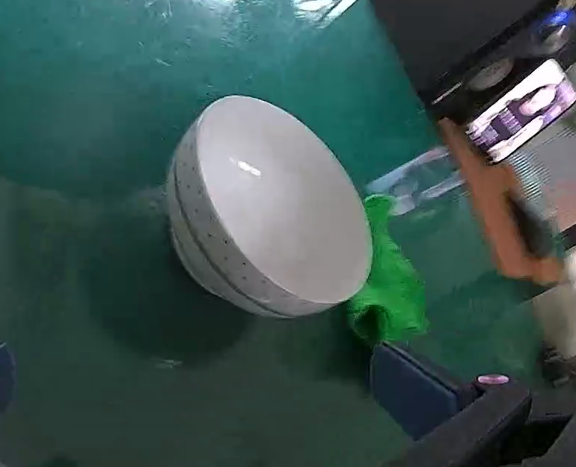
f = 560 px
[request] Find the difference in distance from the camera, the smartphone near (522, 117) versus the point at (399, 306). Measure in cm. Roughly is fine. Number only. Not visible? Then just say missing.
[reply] 30
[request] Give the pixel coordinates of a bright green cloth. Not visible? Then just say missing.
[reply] (391, 278)
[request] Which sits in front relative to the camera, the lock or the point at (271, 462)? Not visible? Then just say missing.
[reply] missing
